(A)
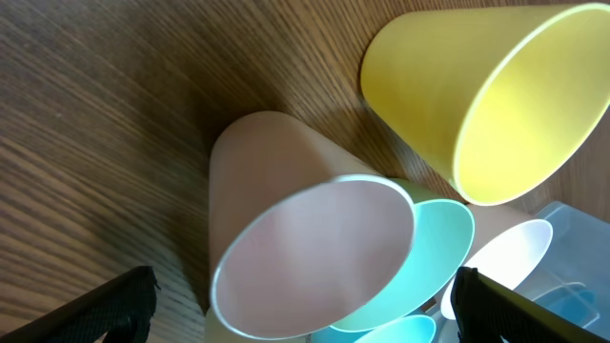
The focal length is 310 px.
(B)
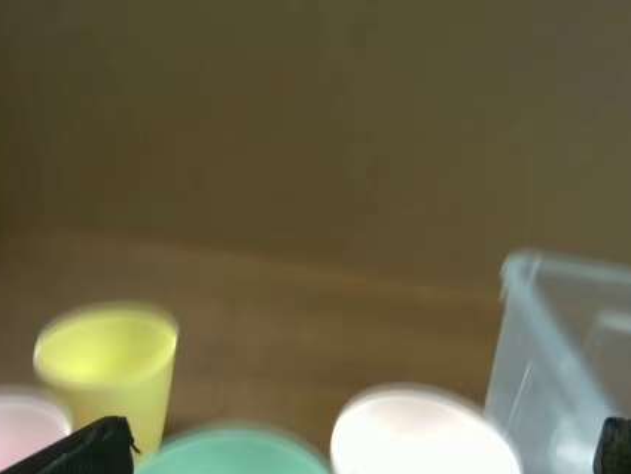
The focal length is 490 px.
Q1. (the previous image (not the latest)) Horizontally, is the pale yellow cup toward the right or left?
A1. right

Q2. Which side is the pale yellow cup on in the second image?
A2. left

